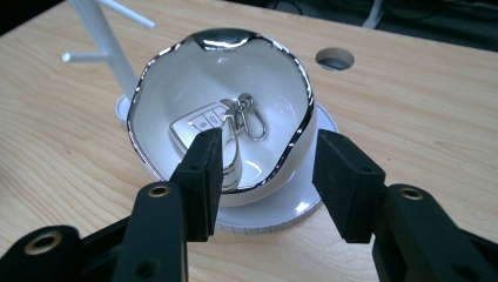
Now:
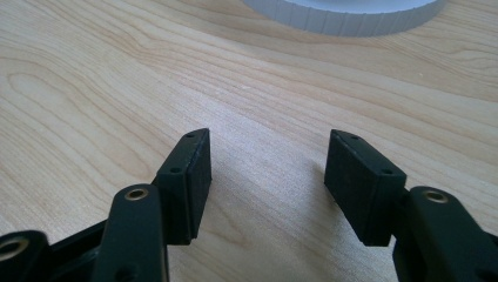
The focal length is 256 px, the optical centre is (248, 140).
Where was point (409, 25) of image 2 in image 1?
[298, 221]
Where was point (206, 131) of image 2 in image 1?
on the gripper
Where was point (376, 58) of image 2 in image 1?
[271, 256]
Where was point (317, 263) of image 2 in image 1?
out of view
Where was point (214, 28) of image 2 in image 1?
hidden
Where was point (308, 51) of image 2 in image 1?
[223, 252]
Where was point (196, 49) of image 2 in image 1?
hidden
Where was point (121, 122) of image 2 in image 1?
out of view
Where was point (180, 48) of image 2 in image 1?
hidden
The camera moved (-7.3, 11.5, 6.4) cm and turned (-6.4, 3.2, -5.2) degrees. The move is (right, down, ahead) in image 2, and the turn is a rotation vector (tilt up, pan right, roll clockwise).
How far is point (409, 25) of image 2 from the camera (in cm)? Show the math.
Same point in image 1: (298, 221)
Lens distortion: small
Without the rotation = (298, 221) rotated by (6.4, -3.2, 5.2) degrees = (276, 193)
Shift in y = 193 − 25 = 168 px
Pixels from centre = 193 − 140 = 53 px
Depth = (focal length × move down − pixels from centre × move ahead) / shift = (256 × 11.5 − 53 × 6.4) / 168 = (2944 − 339.2) / 168 = 2604.8 / 168 = 15.5 cm
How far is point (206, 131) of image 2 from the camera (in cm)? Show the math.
Same point in image 1: it moves with the camera, so can't triangulate
Depth by eye ≈ 9.2 cm
